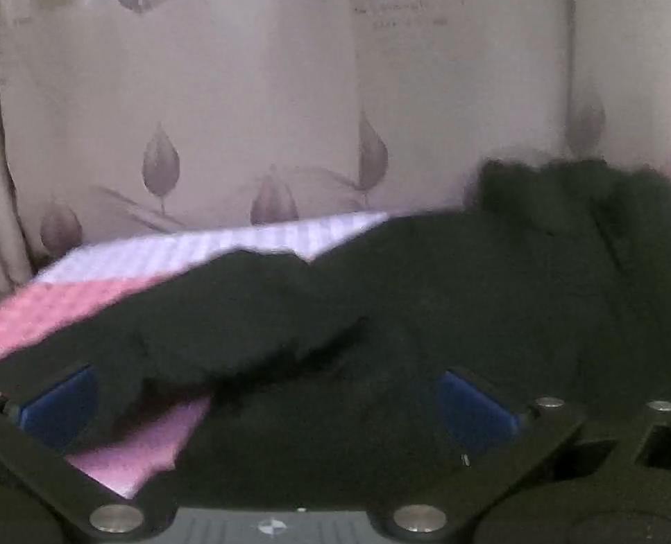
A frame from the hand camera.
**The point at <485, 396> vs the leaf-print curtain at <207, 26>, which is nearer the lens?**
The point at <485, 396> is closest.

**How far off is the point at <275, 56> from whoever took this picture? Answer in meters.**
Looks like 0.53 meters.

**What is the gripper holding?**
The gripper's jaws are open and it doesn't appear to be holding anything.

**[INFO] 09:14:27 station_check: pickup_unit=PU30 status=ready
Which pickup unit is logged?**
The logged pickup unit is PU30.

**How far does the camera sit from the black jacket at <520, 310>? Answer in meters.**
Roughly 0.36 meters.

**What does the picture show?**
A dark, crumpled garment lies on a pink and white checked bed cover in front of a leaf-patterned curtain, with an open gripper in the foreground.

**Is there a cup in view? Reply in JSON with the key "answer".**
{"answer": "no"}

